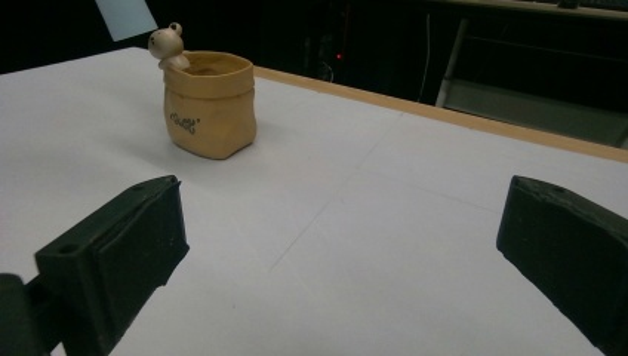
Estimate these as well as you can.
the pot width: 7.6 cm
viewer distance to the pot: 25.9 cm
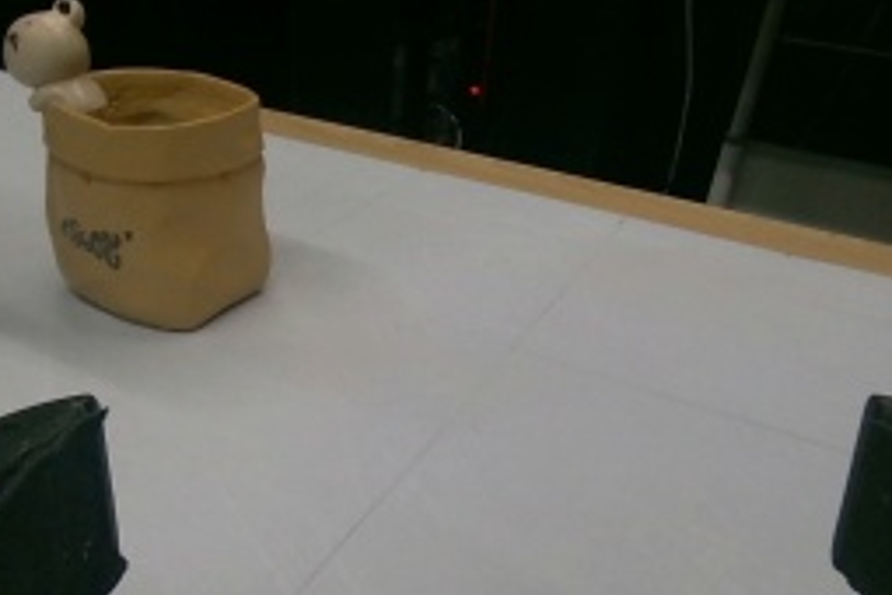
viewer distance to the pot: 25.5 cm
